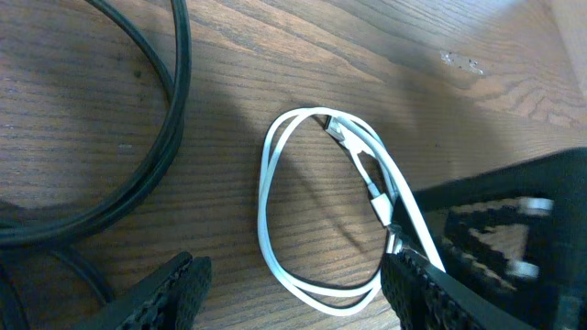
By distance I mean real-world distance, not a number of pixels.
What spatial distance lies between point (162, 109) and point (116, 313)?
0.279 feet

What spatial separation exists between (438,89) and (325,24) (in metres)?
0.128

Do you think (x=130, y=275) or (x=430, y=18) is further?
(x=430, y=18)

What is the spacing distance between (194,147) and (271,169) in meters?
0.037

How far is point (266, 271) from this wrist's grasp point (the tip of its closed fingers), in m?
0.040

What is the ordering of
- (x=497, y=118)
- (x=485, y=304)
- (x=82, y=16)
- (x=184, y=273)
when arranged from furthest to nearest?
(x=497, y=118), (x=82, y=16), (x=184, y=273), (x=485, y=304)

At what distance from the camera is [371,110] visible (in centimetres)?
20.0

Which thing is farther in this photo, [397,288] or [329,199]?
[329,199]

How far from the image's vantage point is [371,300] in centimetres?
16.1

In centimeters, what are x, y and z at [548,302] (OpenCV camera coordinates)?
(7.6, 4.1, 8.9)

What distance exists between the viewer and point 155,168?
0.372 feet

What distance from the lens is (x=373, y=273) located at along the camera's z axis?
167mm

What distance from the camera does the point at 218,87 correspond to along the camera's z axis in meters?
0.139

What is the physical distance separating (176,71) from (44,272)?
0.284 feet

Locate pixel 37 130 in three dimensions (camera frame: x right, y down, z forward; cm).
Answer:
(-8.6, -1.1, 9.7)

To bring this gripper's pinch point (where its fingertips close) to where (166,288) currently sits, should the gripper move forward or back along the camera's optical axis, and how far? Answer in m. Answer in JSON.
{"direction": "back", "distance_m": 0.021}

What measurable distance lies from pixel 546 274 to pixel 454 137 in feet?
0.605

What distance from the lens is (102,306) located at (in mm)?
96

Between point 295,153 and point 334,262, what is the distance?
0.060 meters

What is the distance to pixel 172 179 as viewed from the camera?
11.8cm

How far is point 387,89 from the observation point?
0.710 ft

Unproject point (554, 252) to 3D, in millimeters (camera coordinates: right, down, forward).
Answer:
(79, 27, 90)

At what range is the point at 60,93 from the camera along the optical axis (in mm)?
104

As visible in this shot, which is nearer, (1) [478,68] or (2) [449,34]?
(2) [449,34]

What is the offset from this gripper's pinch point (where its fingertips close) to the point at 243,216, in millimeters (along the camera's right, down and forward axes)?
(-22, -11, 36)

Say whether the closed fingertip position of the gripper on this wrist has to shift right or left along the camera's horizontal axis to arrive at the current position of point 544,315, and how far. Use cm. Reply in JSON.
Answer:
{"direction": "right", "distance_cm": 7.6}

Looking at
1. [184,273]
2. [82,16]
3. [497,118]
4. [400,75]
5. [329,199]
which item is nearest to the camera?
[184,273]
